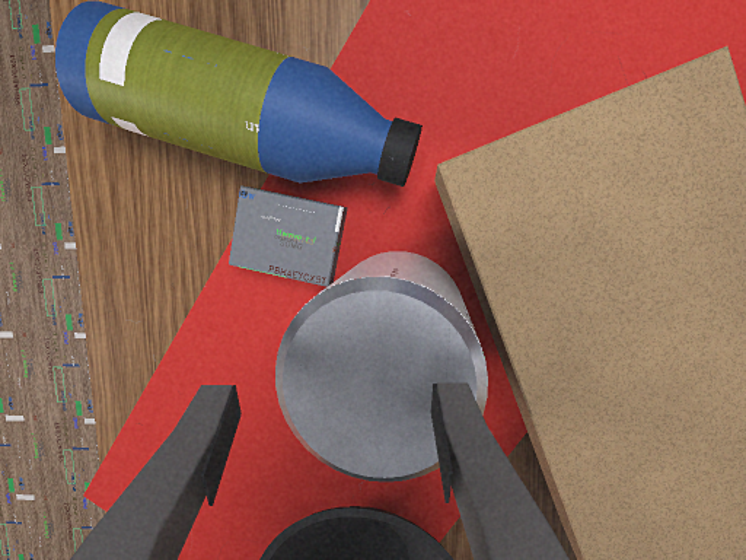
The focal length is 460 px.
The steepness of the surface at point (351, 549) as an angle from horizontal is 0°.
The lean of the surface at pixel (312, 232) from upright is 90°.
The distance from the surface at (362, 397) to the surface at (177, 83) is 15.8 cm.
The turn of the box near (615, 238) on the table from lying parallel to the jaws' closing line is 69°.
